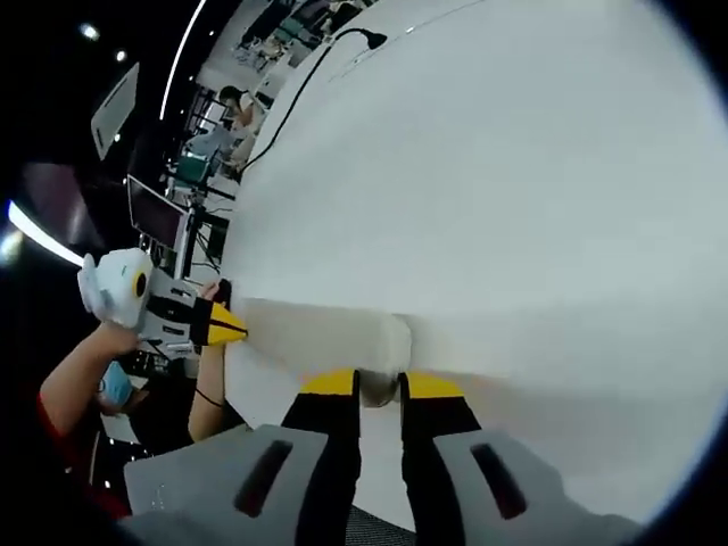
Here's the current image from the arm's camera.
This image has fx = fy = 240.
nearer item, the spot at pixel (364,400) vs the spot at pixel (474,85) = The spot at pixel (364,400)
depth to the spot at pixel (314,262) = 8.8 inches
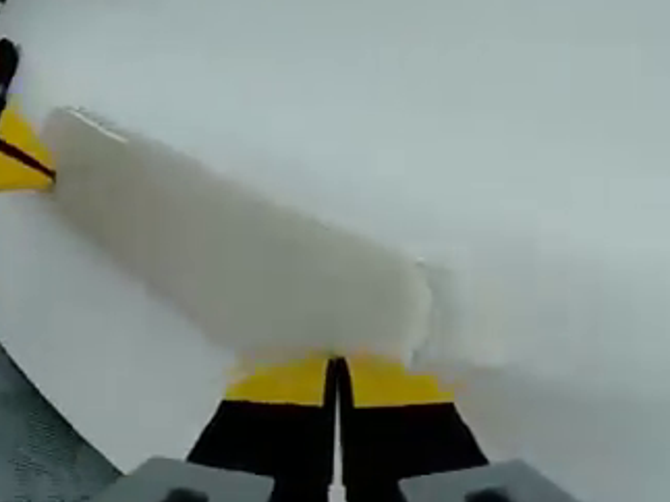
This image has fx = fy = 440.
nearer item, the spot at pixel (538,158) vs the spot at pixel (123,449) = The spot at pixel (538,158)
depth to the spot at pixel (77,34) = 10.3 inches
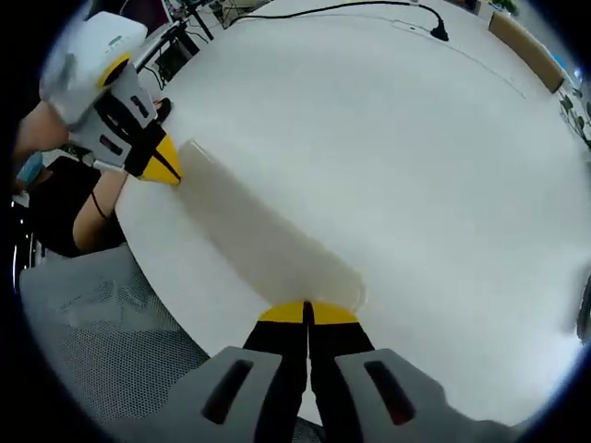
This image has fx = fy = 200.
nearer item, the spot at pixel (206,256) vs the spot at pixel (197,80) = The spot at pixel (206,256)
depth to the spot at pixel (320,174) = 6.6 inches
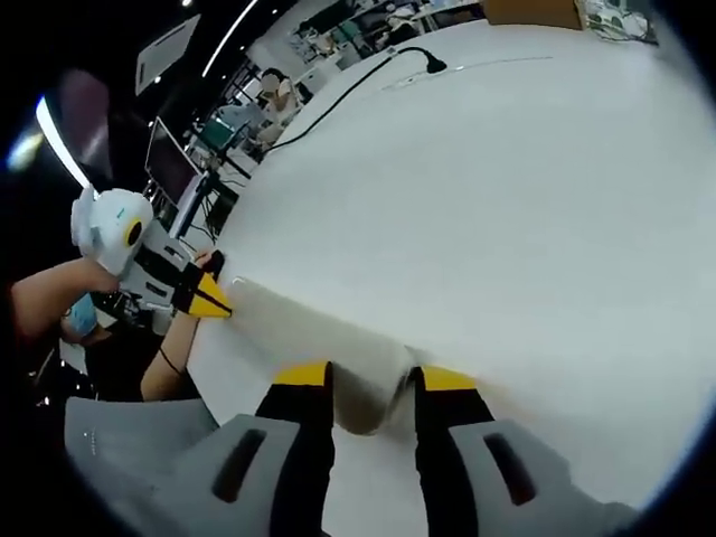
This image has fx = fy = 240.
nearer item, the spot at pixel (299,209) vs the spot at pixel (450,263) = The spot at pixel (450,263)
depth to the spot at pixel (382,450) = 4.3 inches
